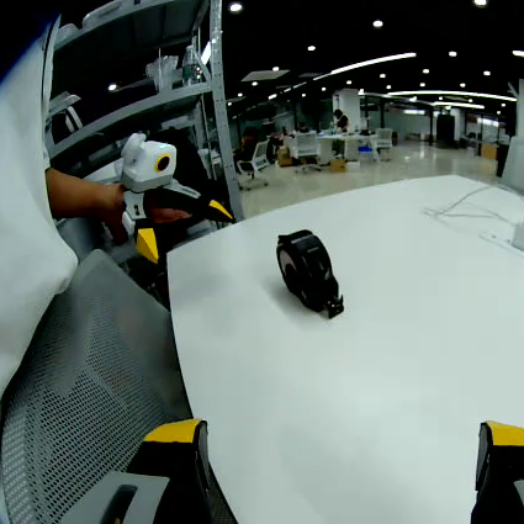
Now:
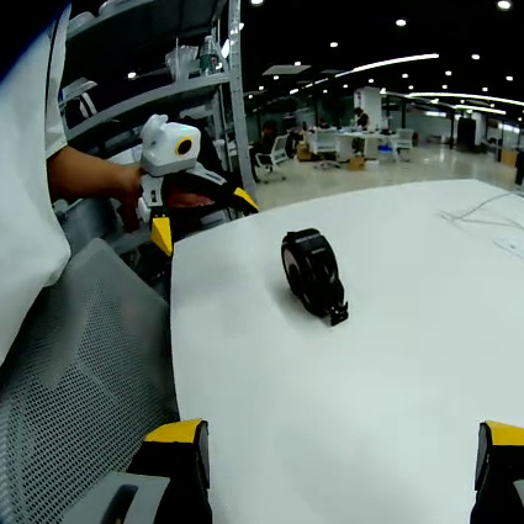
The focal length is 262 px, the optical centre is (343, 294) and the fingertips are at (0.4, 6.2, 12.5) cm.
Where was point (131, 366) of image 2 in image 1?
[138, 372]
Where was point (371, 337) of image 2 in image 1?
[367, 333]
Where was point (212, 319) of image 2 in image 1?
[211, 320]
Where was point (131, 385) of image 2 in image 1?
[139, 390]
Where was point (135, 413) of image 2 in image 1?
[144, 417]
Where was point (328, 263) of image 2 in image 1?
[323, 260]
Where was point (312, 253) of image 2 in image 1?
[308, 252]
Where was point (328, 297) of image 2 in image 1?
[324, 292]
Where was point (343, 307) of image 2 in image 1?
[338, 300]
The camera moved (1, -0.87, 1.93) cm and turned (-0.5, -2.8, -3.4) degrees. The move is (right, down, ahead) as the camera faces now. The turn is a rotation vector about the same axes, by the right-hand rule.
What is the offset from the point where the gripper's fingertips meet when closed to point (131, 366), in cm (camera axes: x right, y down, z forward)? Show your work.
Same point in image 1: (138, 372)
Lens distortion: too large to triangulate
Depth: about 20.4 cm
Right of the camera: about -22.7 cm
Down from the camera: about 7.8 cm
From the fingertips = (right, down, depth) - fingertips = (-22.7, 7.8, 20.4) - (0.4, 6.2, 12.5) = (-23.1, 1.6, 7.9) cm
Between the fingers? no
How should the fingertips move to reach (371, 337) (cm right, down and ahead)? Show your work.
Same point in image 1: (367, 333)
Lens distortion: small
Without the rotation = (367, 333) rotated by (0.5, 2.8, 3.4) degrees = (378, 333)
Parallax in x = 378 - 371 = 7 px, too small to triangulate
Depth: about 26.6 cm
Right of the camera = (x - centre x) * depth / focal length = (371 - 343) * 26.6 / 262 = 2.8 cm
Down from the camera = (y - centre y) * depth / focal length = (337 - 294) * 26.6 / 262 = 4.4 cm
From the fingertips = (right, down, depth) - fingertips = (2.8, 4.4, 26.6) - (0.4, 6.2, 12.5) = (2.4, -1.8, 14.1) cm
Between the fingers? no
